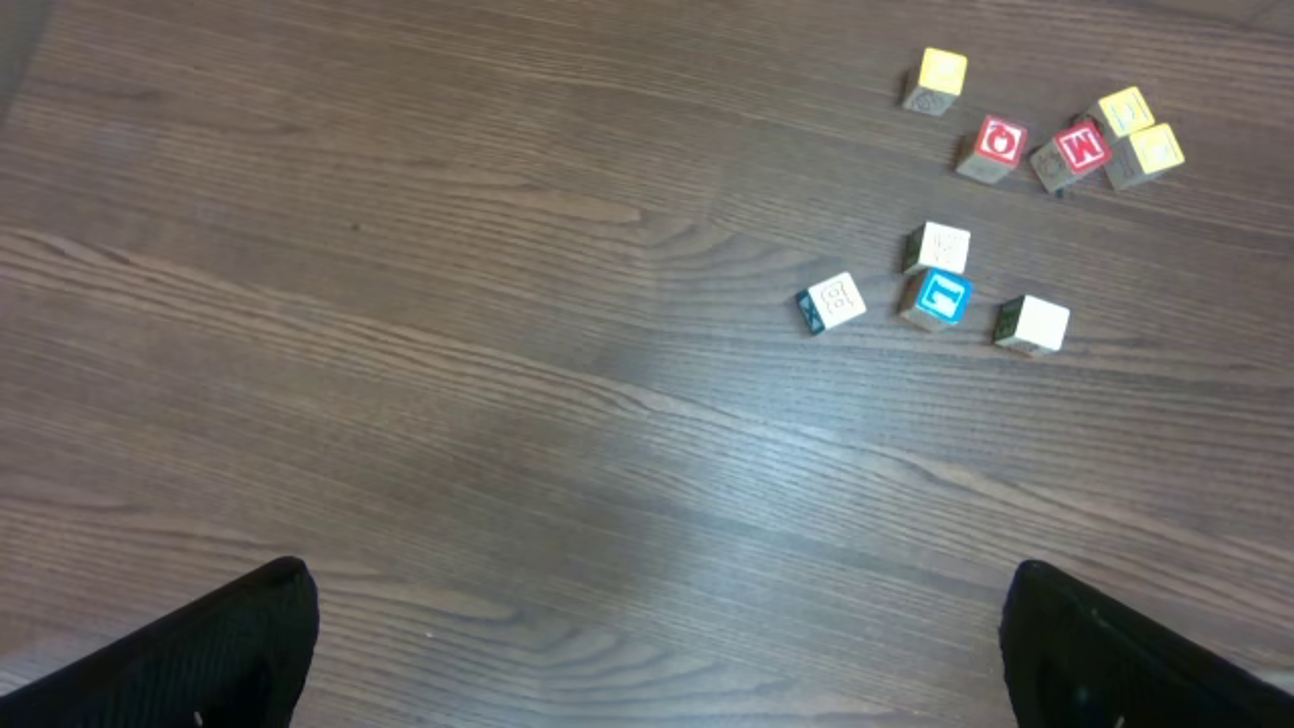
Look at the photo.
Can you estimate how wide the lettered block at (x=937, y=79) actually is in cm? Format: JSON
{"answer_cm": 3.5}
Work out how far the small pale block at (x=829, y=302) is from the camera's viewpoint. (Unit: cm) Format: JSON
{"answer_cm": 42.8}
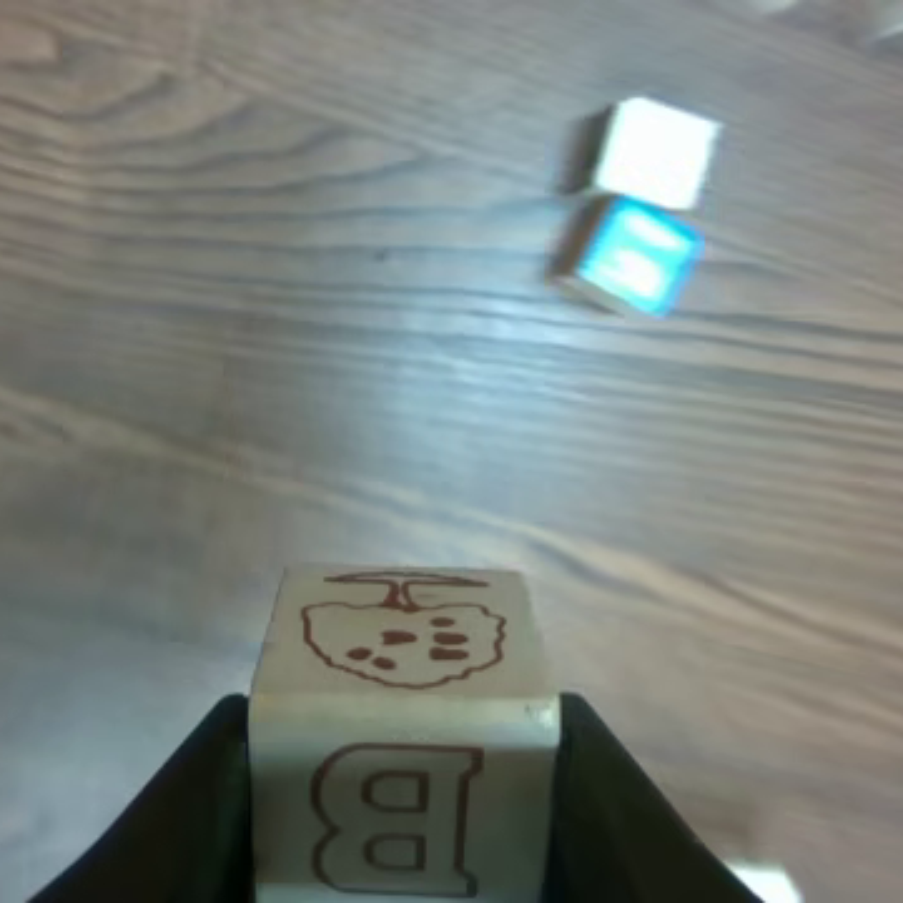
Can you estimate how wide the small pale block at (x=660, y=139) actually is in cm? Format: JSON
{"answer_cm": 3.6}
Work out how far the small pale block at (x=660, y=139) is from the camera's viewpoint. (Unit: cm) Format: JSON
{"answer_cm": 26.8}
